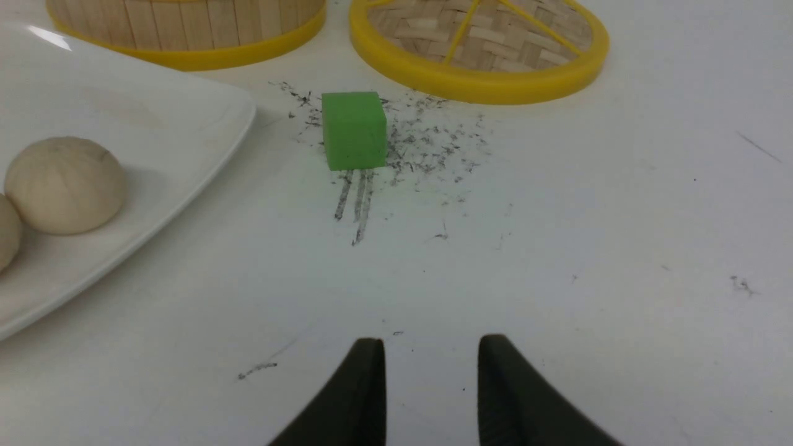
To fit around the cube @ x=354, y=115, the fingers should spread 3.7 centimeters.
